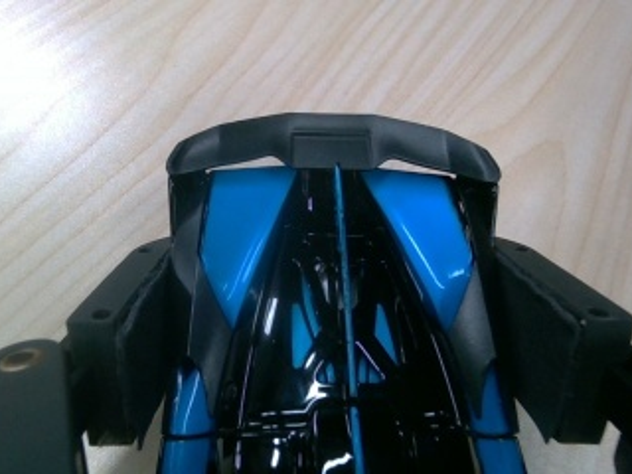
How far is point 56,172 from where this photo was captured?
11.8cm

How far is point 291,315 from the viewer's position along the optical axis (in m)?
0.070

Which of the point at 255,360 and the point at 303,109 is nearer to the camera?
the point at 255,360

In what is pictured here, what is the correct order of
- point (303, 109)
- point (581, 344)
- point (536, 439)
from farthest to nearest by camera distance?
point (303, 109), point (536, 439), point (581, 344)

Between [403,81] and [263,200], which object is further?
[403,81]

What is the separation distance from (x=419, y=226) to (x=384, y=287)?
0.013 m

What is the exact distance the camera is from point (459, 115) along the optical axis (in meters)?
0.145

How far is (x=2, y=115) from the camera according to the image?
126 millimetres

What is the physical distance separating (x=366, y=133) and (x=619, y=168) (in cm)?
10.3

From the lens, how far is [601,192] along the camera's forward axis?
136 mm

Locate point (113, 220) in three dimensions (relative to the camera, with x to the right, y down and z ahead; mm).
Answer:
(-55, -5, 113)

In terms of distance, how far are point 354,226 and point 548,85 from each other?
0.395 ft

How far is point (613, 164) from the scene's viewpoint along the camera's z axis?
142mm

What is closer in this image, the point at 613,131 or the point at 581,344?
the point at 581,344

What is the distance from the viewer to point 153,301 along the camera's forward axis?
0.070m

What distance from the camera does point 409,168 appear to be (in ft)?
0.274

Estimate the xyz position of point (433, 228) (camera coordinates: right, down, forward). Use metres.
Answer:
(0.021, -0.002, 0.078)

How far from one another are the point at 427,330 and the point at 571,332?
0.066 ft

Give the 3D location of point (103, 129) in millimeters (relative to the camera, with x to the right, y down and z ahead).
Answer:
(-65, -33, 127)

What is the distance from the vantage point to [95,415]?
6.2cm

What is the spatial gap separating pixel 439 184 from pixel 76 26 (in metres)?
0.144

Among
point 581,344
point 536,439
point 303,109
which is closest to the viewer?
point 581,344
